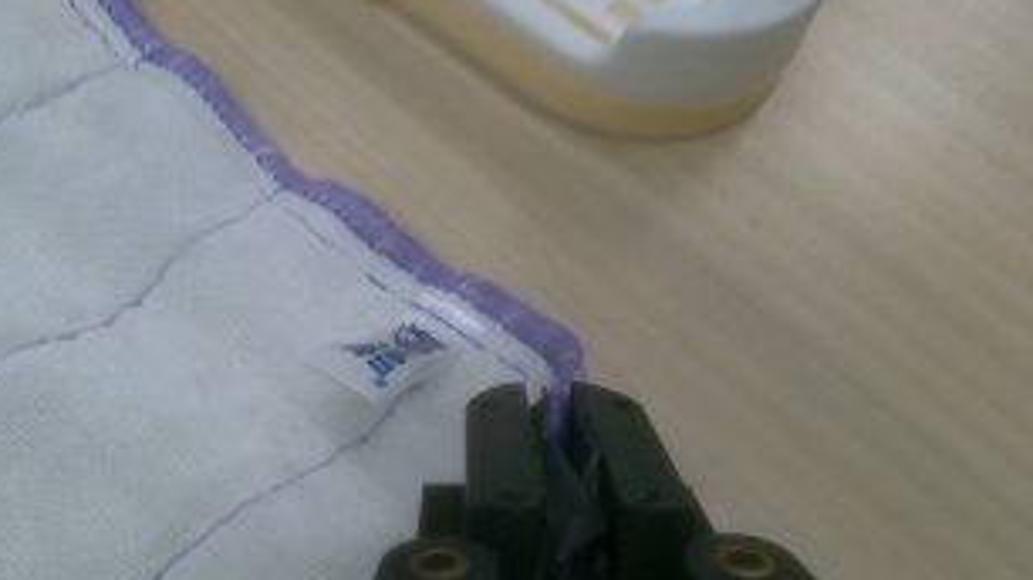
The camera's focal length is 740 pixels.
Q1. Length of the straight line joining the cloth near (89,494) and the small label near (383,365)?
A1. Approx. 41 mm

